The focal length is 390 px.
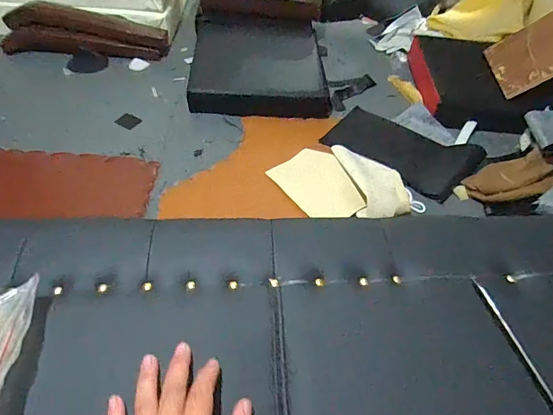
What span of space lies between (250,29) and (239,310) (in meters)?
1.452

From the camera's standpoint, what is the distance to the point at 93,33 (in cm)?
151.7

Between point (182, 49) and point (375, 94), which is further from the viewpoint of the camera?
point (182, 49)

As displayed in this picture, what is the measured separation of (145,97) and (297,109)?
0.525 m

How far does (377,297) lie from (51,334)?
13.81 inches

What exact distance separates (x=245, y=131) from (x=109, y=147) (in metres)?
0.415

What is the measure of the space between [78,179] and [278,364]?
89.4 centimetres

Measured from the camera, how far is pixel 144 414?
0.329 m

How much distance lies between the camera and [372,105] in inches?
53.91

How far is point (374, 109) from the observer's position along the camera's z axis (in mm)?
1360

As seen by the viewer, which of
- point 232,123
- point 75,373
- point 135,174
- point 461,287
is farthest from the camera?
point 232,123

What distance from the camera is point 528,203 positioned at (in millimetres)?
1059

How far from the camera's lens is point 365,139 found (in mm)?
1209

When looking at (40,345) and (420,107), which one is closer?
(40,345)

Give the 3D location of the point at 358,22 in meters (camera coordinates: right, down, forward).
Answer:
(0.371, -0.836, 1.784)

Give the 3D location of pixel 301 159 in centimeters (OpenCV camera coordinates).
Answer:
(7.3, -14.0, 114.5)

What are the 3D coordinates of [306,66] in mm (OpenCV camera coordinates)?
(108, -511, 1429)

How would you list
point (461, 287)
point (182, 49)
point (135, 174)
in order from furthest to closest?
point (182, 49)
point (135, 174)
point (461, 287)

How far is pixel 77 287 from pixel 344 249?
30.9 centimetres

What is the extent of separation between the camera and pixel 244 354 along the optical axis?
401 mm

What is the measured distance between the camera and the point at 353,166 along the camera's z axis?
1105mm

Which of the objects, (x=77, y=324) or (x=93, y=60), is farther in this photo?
(x=93, y=60)

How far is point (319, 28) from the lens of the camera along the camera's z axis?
164.5 cm
